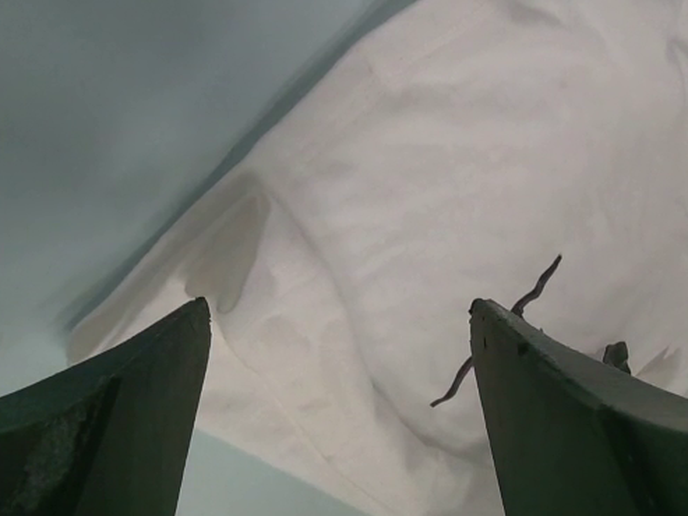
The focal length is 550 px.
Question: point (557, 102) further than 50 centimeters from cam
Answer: Nope

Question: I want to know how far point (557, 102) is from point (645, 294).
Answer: Just about 24.6 centimeters.

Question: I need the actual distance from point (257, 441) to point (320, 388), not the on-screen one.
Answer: The distance is about 3.7 centimeters.

